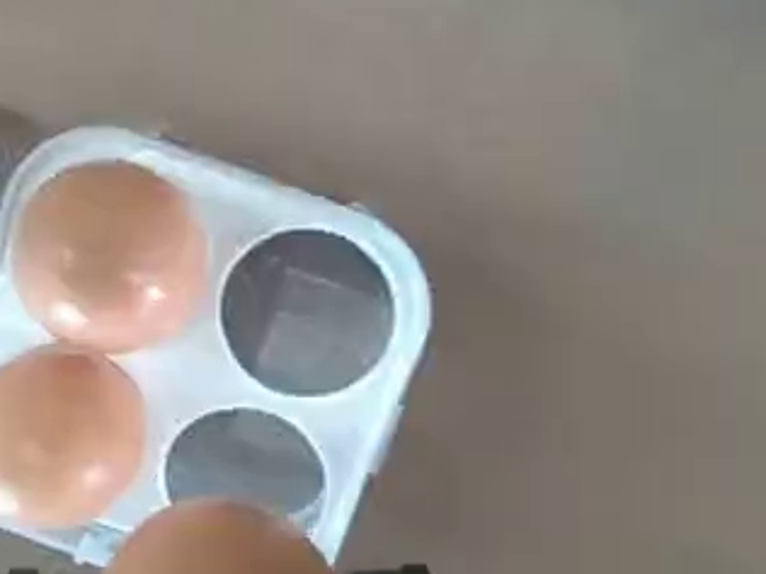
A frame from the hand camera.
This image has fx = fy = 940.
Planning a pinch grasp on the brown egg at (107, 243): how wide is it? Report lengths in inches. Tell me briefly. The brown egg at (107, 243): about 1.6 in.
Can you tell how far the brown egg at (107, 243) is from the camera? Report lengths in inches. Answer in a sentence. The brown egg at (107, 243) sits about 7.7 in away.
